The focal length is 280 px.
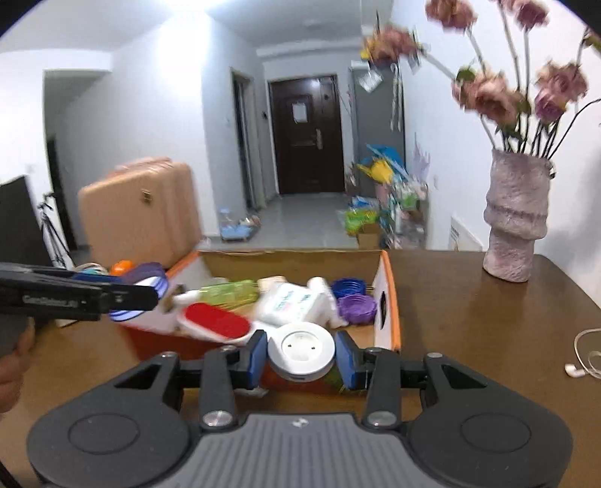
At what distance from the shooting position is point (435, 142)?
4.839 feet

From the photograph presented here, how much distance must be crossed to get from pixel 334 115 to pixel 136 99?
9.638 ft

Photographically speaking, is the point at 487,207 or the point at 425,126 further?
the point at 425,126

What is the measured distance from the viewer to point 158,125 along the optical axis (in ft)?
7.732

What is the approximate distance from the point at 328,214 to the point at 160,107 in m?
2.380

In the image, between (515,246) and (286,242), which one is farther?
(286,242)

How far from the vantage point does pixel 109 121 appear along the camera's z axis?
2.387 metres

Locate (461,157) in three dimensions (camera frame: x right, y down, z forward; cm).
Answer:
(75.8, -53.8, 109.0)

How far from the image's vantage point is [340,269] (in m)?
0.429

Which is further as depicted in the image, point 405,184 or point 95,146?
point 95,146

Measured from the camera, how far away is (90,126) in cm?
244.0

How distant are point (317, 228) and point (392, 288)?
2.774 m

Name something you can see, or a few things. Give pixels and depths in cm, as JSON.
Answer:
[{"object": "white round disc", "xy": [301, 351], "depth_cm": 13.0}]

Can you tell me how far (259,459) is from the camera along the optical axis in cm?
4.4

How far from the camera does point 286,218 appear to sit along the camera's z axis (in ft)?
11.347

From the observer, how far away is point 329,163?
14.156 ft

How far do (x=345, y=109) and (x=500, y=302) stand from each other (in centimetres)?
435.9

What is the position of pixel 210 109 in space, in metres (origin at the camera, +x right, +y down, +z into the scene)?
(-0.933, -1.658, 2.417)
